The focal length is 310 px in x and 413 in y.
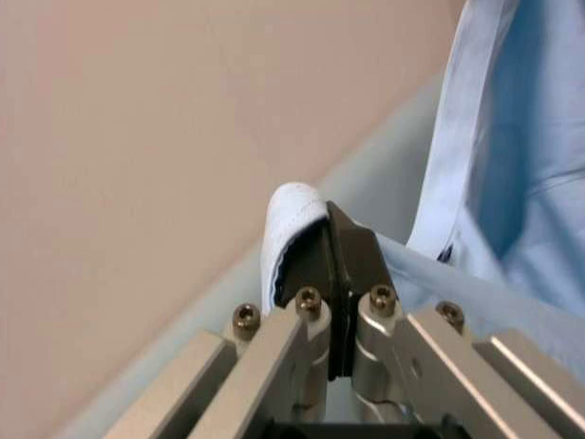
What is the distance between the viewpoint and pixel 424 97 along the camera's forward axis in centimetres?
78.1

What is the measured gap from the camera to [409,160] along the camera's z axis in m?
0.662

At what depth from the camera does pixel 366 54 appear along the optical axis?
694mm

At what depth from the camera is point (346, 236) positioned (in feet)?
0.429

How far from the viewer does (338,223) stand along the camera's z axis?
13.9 cm

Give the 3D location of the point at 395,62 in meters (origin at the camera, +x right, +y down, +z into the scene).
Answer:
(0.249, -0.285, 0.740)

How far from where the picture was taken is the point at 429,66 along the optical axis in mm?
802

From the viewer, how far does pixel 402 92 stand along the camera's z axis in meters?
0.752

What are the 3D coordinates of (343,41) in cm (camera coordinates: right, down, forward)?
(10.9, -28.8, 66.1)

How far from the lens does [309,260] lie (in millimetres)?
121

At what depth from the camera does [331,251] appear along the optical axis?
12.6 centimetres
